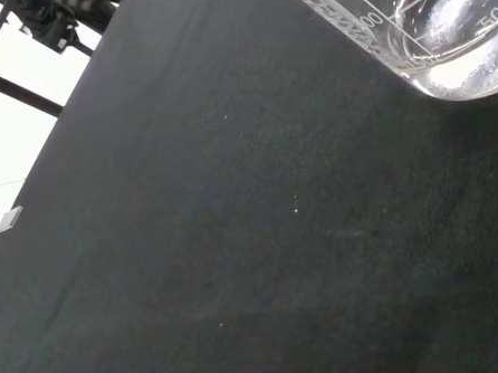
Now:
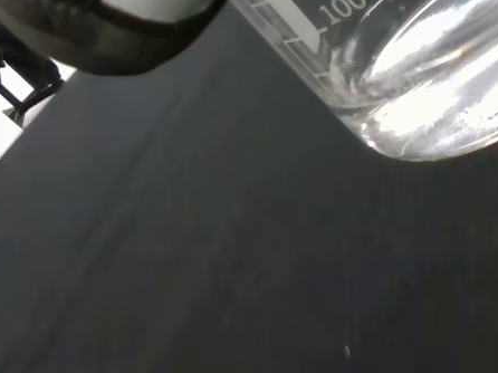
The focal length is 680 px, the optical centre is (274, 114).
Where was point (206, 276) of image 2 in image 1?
[205, 178]
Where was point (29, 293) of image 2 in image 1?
[87, 220]
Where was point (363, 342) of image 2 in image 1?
[308, 205]
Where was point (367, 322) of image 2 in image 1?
[311, 188]
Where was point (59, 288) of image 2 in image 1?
[107, 211]
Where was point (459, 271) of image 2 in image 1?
[375, 132]
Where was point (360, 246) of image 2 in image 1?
[309, 127]
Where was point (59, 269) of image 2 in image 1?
[107, 196]
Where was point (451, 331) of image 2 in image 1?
[366, 182]
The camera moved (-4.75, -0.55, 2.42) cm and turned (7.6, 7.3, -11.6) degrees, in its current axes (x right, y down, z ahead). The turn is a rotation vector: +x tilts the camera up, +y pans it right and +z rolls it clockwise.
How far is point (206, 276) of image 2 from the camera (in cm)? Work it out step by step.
In image 1: (205, 178)
Lens distortion: small
Corrected for the turn = (205, 178) rotated by (-7.6, -7.3, 11.6) degrees = (92, 248)
Parallax in x = 92 - 206 = -114 px
Pixels from centre = 92 - 274 = -182 px
Depth = (focal length * move right - pixels from centre * move ahead) / parallax = (680 * (-4.75) - (-182) * 2.42) / (-114) = (-3230 - (-440.44)) / (-114) = -2789.56 / (-114) = 24.5 cm
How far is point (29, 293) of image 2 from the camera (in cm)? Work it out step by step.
In image 1: (87, 220)
Lens distortion: small
Corrected for the turn = (87, 220) rotated by (-7.6, -7.3, 11.6) degrees = (-45, 269)
Parallax in x = -45 - 29 = -74 px
Pixels from centre = -45 - 274 = -319 px
Depth = (focal length * move right - pixels from centre * move ahead) / parallax = (680 * (-4.75) - (-319) * 2.42) / (-74) = (-3230 - (-771.98)) / (-74) = -2458.02 / (-74) = 33.2 cm
